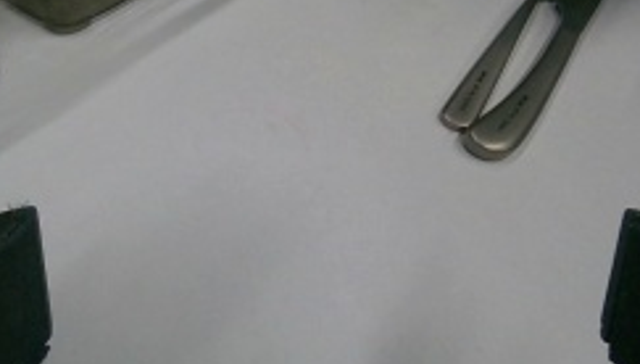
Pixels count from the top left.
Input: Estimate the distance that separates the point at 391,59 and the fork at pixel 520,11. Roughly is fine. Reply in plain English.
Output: The real-world distance between the point at 391,59 and the fork at pixel 520,11 is approximately 9 centimetres.
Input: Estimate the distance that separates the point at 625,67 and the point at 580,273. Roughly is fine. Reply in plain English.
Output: The real-world distance between the point at 625,67 and the point at 580,273 is approximately 13 centimetres.
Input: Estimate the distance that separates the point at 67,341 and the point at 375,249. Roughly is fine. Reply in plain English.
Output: The real-world distance between the point at 67,341 and the point at 375,249 is approximately 9 centimetres.
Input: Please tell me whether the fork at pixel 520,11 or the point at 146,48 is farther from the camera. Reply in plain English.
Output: Measured from the camera, the farther of the fork at pixel 520,11 and the point at 146,48 is the fork at pixel 520,11.
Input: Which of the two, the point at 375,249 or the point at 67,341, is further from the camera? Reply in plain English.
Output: Depth comparison of the point at 375,249 and the point at 67,341: the farther is the point at 375,249.
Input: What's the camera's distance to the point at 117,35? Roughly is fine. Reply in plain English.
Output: The depth at the point at 117,35 is 23 centimetres.
